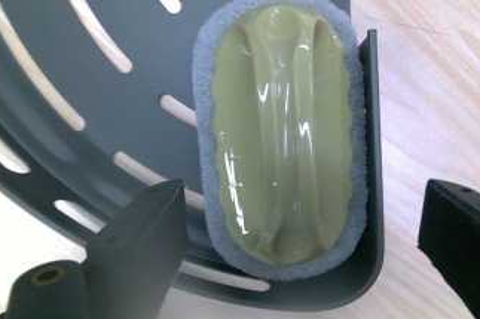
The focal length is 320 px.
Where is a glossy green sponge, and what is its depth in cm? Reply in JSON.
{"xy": [278, 70], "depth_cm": 13.2}
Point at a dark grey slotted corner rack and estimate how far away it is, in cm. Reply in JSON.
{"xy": [76, 175], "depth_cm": 17.4}
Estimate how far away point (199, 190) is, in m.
0.18
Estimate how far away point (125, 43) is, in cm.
16.8
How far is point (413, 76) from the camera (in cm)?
17.4
